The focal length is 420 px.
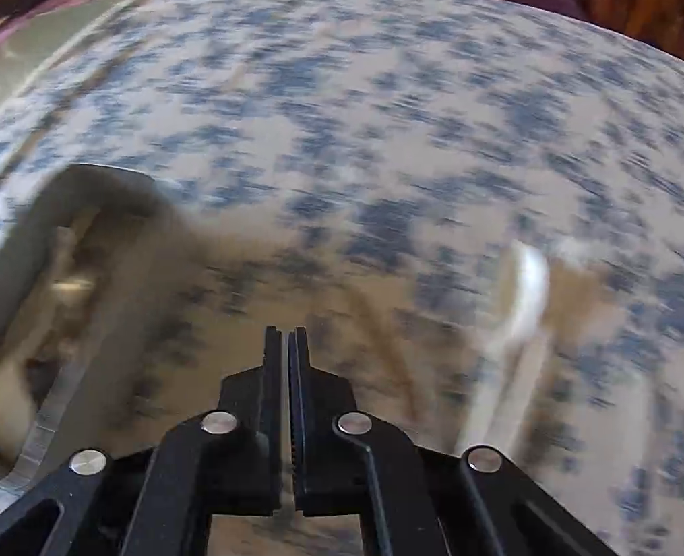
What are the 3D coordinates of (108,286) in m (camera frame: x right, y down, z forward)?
(-0.156, 0.008, 0.249)

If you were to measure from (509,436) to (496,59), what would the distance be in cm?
36.9

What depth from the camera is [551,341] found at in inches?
8.88

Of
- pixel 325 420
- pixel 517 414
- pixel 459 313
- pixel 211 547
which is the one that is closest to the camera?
pixel 325 420

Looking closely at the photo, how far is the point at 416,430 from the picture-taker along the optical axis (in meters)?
0.205

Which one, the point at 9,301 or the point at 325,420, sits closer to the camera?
the point at 325,420

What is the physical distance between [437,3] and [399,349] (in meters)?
0.475

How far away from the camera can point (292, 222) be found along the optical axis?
0.276 meters

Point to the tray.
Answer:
(41, 424)

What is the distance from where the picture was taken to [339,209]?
280 millimetres

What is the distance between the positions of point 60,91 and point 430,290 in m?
0.498

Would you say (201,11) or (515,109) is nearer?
(515,109)

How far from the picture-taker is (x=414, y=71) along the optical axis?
366 mm

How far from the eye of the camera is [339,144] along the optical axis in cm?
31.3

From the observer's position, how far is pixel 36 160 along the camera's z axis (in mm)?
331

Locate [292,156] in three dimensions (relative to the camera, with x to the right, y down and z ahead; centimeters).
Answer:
(-3.7, -9.4, 30.9)

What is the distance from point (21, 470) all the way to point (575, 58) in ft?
2.009

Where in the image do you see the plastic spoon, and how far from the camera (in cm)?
(527, 296), 23.1 cm

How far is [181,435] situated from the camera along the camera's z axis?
0.240ft
